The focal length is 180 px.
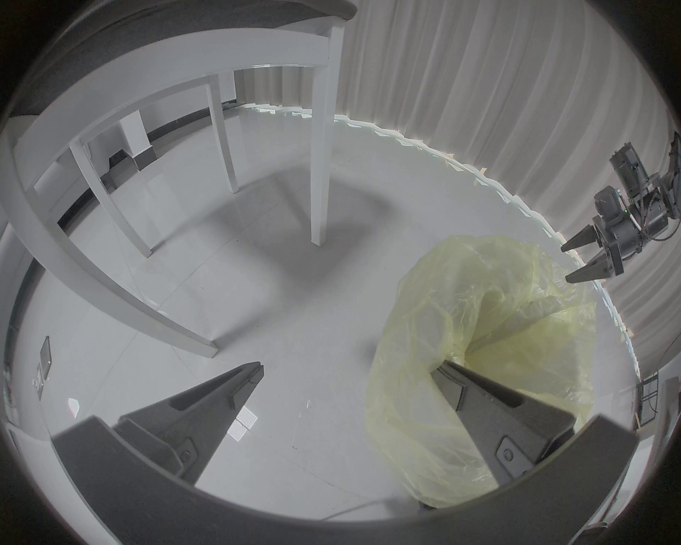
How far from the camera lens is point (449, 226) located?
561 millimetres

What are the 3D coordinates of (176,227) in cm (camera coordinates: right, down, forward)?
(-48.9, -13.8, 42.3)

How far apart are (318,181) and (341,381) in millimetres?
349

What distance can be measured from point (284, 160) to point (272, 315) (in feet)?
2.11

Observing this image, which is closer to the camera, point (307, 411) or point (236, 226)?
point (307, 411)

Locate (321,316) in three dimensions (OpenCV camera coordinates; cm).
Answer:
(-3.7, 8.2, 34.8)

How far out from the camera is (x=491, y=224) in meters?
0.63

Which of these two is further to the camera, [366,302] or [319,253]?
[319,253]

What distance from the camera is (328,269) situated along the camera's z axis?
0.41 meters

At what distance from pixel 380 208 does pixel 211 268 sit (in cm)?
49.7

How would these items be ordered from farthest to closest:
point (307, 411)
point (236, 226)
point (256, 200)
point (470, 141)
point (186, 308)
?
point (470, 141) > point (256, 200) > point (236, 226) > point (186, 308) > point (307, 411)

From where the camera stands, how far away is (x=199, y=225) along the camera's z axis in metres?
0.44

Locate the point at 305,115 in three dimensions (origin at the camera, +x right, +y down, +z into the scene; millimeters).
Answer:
(-280, -1245, 1158)

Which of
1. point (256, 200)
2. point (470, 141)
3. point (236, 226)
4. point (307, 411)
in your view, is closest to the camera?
point (307, 411)

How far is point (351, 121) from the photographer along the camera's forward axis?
3.600 ft

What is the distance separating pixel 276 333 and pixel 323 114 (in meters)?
0.36

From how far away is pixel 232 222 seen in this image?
0.45 m

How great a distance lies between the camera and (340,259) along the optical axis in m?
0.43

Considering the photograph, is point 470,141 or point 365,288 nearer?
point 365,288

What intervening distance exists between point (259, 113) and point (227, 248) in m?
1.60

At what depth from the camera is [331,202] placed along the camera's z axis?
21.18 inches

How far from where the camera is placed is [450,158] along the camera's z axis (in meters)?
0.95

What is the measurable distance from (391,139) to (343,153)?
512 millimetres
